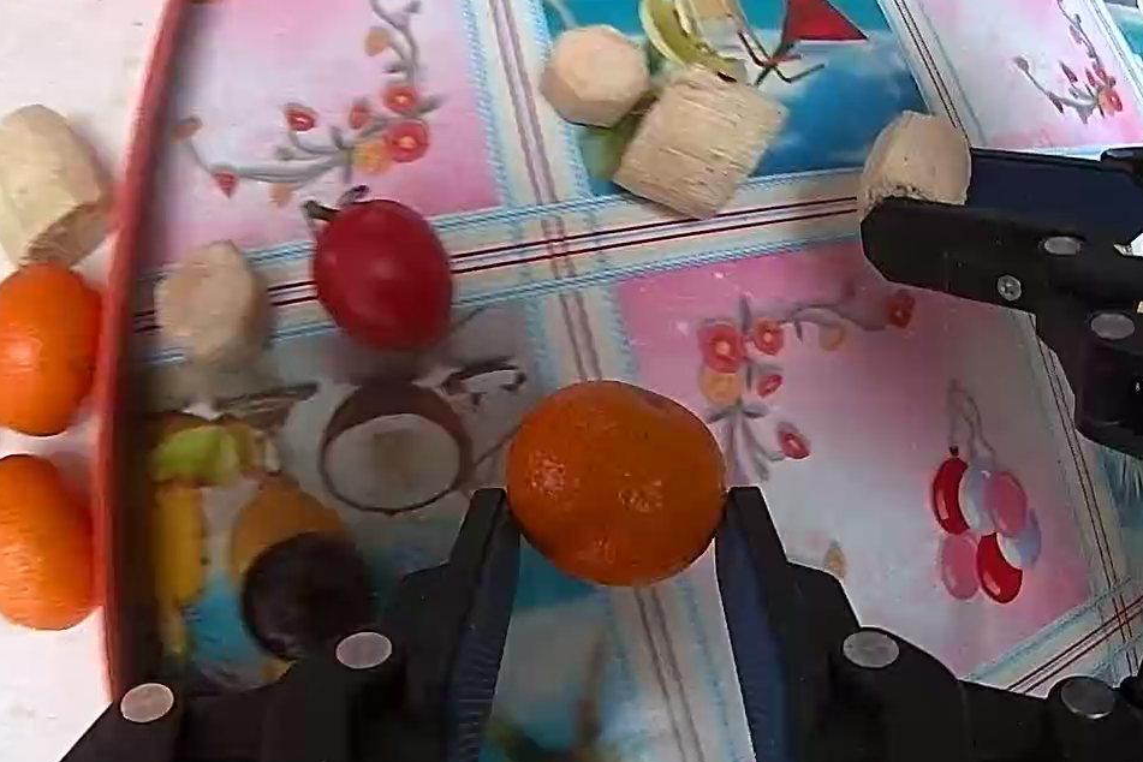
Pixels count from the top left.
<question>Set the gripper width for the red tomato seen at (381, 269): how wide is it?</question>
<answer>Around 2.9 cm.</answer>
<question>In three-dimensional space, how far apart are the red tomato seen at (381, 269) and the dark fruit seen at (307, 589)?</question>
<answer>Around 6.5 cm.</answer>
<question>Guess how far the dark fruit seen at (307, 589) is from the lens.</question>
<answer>Around 12.4 cm.</answer>
